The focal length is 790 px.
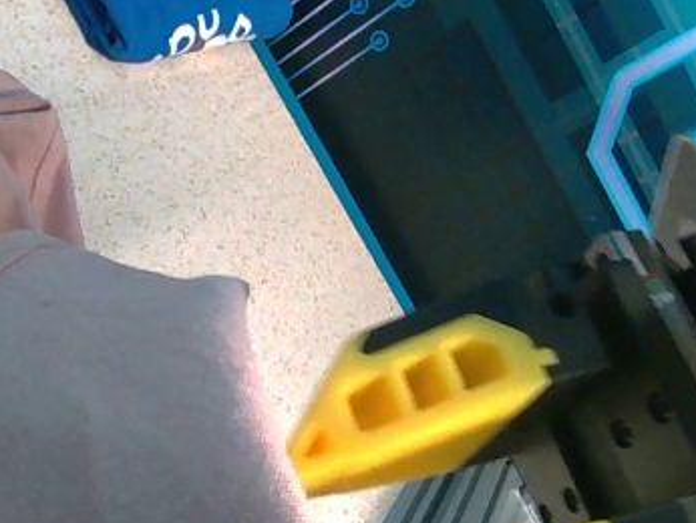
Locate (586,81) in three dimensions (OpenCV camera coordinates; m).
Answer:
(0.195, -0.146, 0.661)

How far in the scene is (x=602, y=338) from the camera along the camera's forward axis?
17.4cm

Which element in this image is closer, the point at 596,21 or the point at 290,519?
the point at 290,519

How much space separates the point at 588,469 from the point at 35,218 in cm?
28.1

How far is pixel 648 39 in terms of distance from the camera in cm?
63.7

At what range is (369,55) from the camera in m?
0.72

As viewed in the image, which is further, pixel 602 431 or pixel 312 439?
pixel 602 431

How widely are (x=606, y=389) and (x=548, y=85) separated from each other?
537 mm

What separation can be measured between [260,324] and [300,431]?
371 mm

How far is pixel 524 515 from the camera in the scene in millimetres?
742

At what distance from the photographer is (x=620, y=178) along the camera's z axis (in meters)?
0.67

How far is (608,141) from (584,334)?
534 millimetres

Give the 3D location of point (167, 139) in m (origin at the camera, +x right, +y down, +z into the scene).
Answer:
(-0.124, -0.083, 0.539)

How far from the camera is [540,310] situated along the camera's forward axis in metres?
0.17

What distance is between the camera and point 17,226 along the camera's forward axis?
35.1cm

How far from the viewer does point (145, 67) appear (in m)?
0.56
